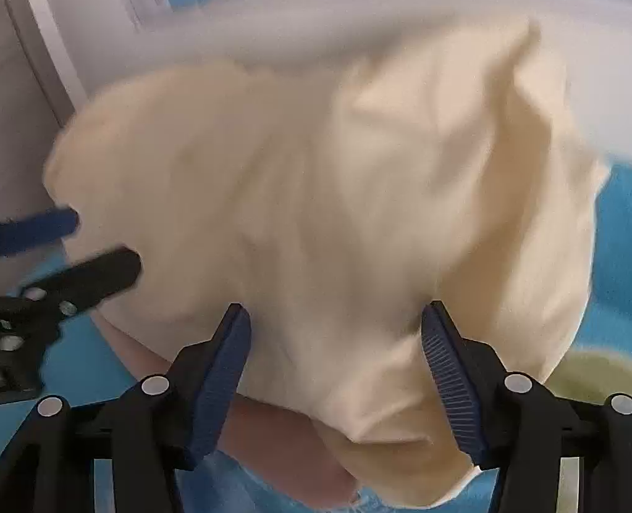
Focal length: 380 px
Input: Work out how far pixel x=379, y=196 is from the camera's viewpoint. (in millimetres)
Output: About 127 millimetres
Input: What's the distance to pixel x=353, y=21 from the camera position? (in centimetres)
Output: About 23.1 centimetres
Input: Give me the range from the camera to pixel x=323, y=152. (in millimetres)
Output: About 130 millimetres
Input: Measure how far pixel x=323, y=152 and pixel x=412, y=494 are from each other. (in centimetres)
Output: About 12.3 centimetres
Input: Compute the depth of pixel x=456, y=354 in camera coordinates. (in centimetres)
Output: About 8.9 centimetres
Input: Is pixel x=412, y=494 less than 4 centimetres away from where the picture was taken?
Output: No
